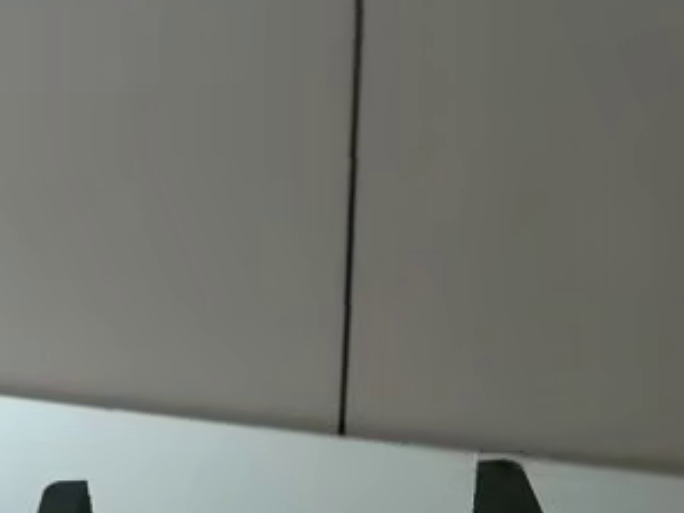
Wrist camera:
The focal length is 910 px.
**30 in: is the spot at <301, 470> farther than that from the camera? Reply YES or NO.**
NO

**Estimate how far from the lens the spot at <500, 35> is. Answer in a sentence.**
It's 18.4 in away.

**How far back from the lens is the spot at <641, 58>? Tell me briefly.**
About 18.2 in.

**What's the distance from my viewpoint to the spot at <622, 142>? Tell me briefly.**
19.0 in from the camera.

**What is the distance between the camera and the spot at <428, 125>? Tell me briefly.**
Roughly 19.4 in.

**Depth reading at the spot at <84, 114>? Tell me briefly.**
Approximately 20.2 in.

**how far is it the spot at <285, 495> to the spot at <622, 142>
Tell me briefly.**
10.7 in or so.

